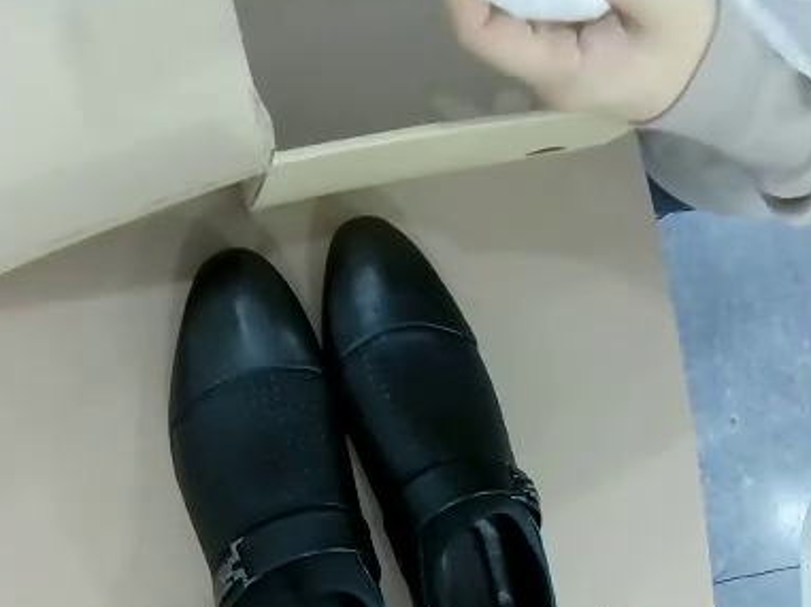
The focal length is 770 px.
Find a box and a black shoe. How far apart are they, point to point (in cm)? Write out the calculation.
Box: at (94, 52), depth: about 31.1 cm
Black shoe: at (258, 448), depth: about 36.5 cm
Gap across the image: about 19.6 cm
Depth gap = 36.5 - 31.1 = 5.4 cm
Distance = sqrt(gap across the image^2 + depth gap^2) = sqrt(19.6^2 + 5.4^2) = 20.3 cm
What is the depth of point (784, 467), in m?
1.62
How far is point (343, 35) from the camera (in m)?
0.42
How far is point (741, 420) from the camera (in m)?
1.58
